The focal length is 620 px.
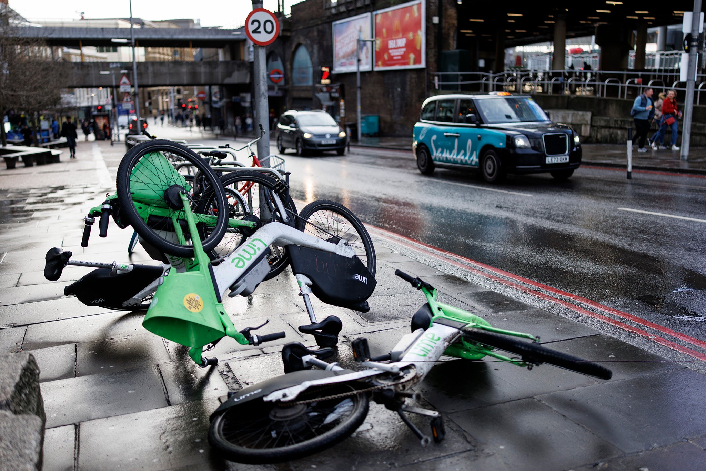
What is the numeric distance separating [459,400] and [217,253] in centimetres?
237

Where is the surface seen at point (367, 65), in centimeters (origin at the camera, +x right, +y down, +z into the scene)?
(91, -1079, 3944)

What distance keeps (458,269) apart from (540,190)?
22.9ft

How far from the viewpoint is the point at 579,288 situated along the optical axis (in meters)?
6.04

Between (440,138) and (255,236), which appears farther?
(440,138)

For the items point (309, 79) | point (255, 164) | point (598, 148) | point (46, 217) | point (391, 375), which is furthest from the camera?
point (309, 79)

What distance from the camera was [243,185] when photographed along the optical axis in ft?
18.9

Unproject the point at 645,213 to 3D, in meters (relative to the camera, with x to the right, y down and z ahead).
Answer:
(4.65, -0.34, 9.84)

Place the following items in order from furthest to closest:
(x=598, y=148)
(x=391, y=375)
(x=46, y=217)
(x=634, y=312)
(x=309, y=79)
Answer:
(x=309, y=79)
(x=598, y=148)
(x=46, y=217)
(x=634, y=312)
(x=391, y=375)

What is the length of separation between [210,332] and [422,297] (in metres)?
2.63

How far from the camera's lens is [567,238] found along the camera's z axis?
8.34 metres

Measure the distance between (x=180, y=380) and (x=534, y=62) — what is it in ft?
169

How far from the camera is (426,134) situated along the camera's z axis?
52.3ft

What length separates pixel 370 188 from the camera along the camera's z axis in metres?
14.1

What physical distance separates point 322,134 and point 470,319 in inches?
813

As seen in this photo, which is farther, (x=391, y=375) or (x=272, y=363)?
(x=272, y=363)

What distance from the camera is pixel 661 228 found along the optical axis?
28.6ft

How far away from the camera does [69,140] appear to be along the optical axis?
28.6 meters

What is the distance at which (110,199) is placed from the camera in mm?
4129

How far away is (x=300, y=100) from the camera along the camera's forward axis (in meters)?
50.5

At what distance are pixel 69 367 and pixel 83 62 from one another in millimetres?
57107

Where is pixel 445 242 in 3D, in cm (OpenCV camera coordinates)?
(124, 9, 829)
